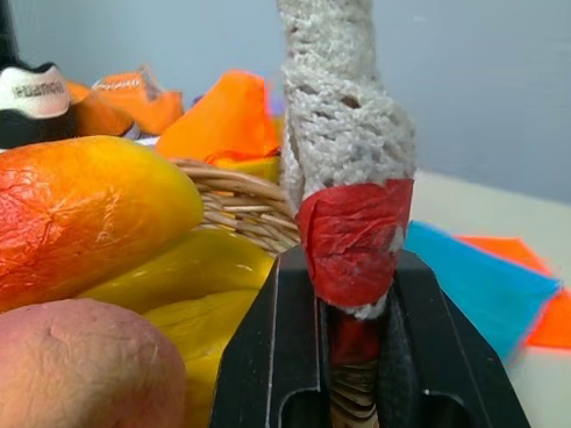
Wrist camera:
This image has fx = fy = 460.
Say which is nearer to the lens: pixel [304, 183] or pixel [258, 222].
pixel [304, 183]
Is it pixel [292, 162] or pixel [243, 148] that's farther from the camera?
pixel [243, 148]
Please identify which of pixel [112, 144] and pixel [378, 350] is nearest the camera.
pixel [378, 350]
I want to know how far pixel [292, 162] is from pixel [243, 148].
approx. 305 mm
What is the distance between the camera and pixel [0, 168]?
approx. 135 mm
How far does pixel [378, 350] sit from pixel [258, 222]?
approx. 158 mm
